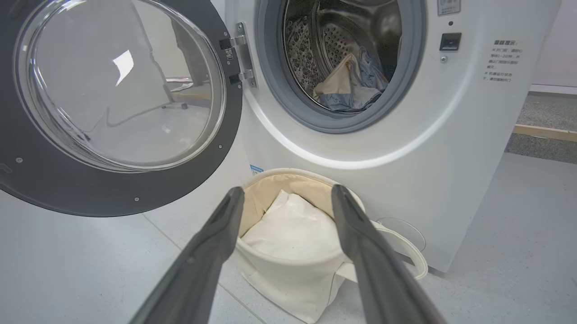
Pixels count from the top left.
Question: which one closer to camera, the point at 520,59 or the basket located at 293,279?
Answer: The point at 520,59

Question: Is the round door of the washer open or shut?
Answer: The door is wide open.

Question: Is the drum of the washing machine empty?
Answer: No, there is some fabric inside the drum.

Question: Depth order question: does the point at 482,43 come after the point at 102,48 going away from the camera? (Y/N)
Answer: N

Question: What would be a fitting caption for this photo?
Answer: A robot gripper reaches toward a laundry basket in front of a washing machine.

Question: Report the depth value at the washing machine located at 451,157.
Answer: About 13.2 inches

